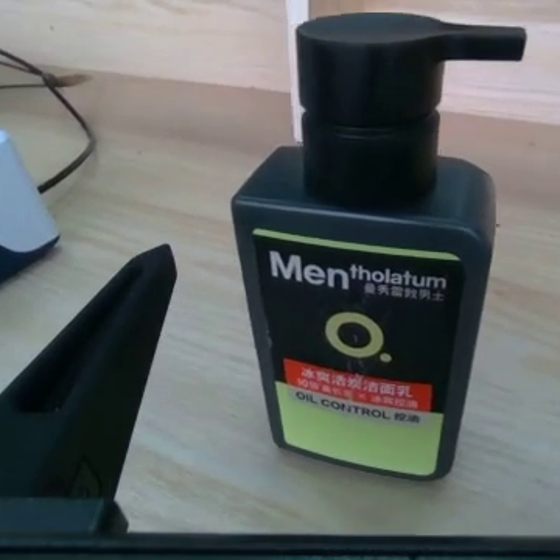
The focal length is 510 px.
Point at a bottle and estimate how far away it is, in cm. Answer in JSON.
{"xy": [366, 212], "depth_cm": 11.9}
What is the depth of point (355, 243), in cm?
12.2
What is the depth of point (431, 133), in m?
0.117
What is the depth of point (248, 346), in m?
0.231
